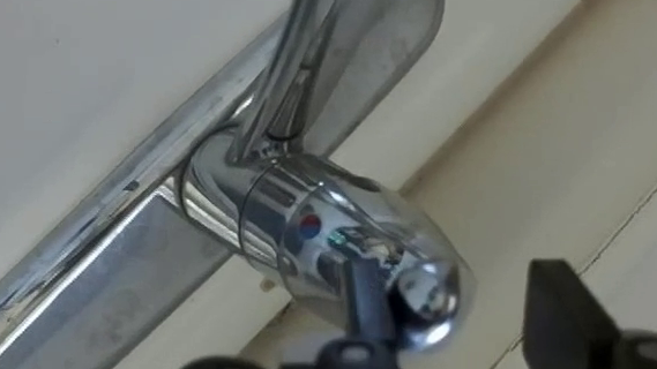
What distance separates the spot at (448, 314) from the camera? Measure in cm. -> About 22.6 cm
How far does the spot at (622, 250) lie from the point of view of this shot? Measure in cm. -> About 35.7 cm
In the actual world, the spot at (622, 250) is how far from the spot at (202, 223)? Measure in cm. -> About 17.6 cm
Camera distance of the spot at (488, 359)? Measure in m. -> About 0.350 m
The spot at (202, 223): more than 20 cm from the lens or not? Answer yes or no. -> Yes
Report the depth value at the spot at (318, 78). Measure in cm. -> About 25.7 cm
